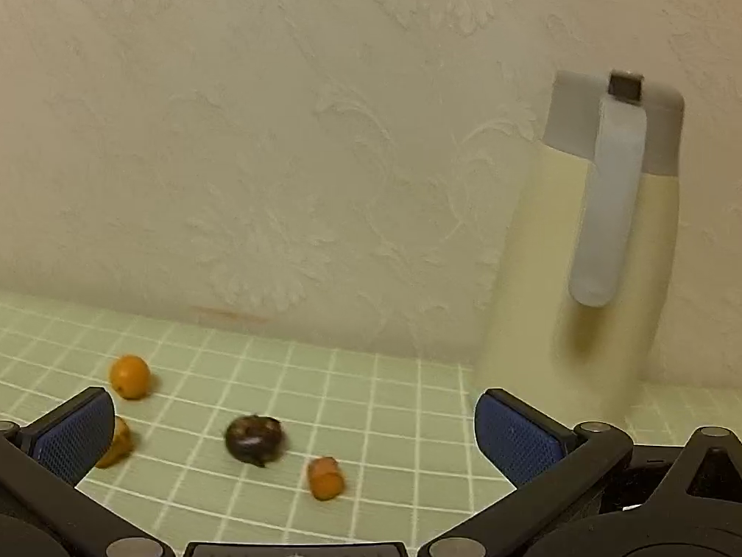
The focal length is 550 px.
To slide the cream thermos jug away from the round kumquat, which way should I push it, left or right, from the camera's view?
right
If I want to set a napkin beside the cream thermos jug on the side away from the dark brown fruit at pixel (x=255, y=440), which side of the cream thermos jug is that in the image, left or right?
right
After rotating the picture half a turn, is the round kumquat on the left or right of the dark brown fruit at pixel (x=255, y=440)?
right
If the photo were a map with north at the top, would the dark brown fruit at pixel (x=255, y=440) be south of the cream thermos jug?
yes
If an editor dragged the two together until they overlapped, respecting occlusion by depth, which of the cream thermos jug or the round kumquat would get covered?
the round kumquat
